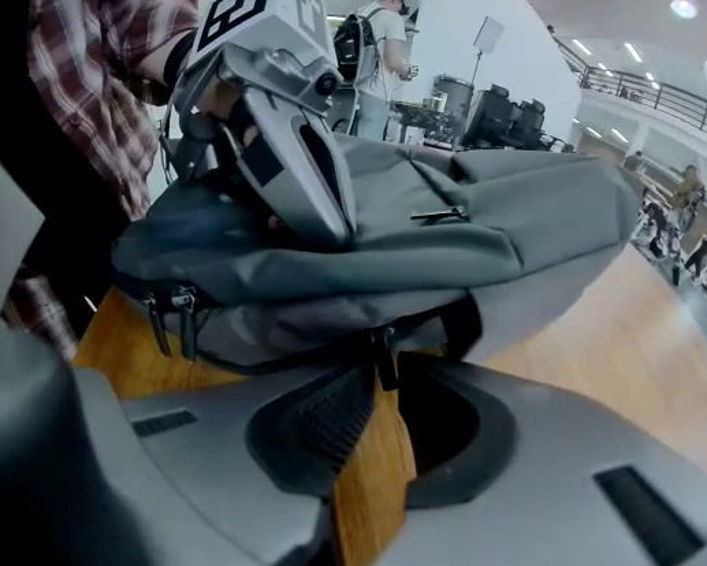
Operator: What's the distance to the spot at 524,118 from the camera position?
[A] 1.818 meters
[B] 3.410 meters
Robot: A
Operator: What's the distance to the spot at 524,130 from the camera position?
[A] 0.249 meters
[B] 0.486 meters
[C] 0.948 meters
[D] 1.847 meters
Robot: D
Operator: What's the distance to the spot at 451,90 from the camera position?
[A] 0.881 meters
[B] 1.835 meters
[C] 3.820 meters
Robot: B
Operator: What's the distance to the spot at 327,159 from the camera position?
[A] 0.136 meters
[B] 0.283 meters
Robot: A
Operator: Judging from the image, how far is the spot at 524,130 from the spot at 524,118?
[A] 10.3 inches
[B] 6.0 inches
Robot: A
